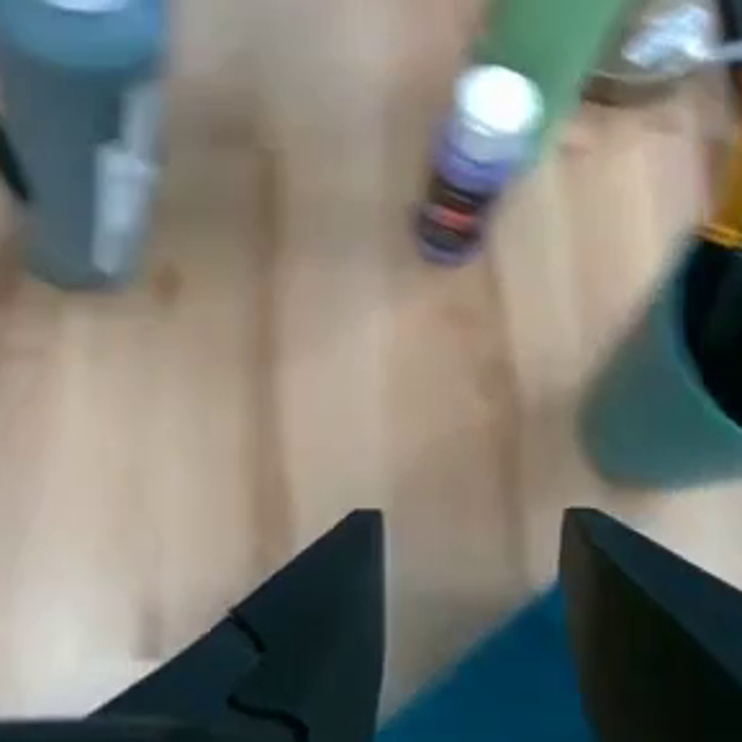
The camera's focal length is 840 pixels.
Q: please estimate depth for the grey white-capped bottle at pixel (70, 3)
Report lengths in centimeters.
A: about 20.0 cm
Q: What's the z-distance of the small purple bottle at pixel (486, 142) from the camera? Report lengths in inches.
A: about 11.6 in
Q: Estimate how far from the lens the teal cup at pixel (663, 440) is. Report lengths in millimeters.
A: about 281 mm
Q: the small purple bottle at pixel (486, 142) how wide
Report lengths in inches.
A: about 1.2 in
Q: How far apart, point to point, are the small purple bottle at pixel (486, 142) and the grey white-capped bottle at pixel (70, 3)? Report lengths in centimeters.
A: about 14.3 cm
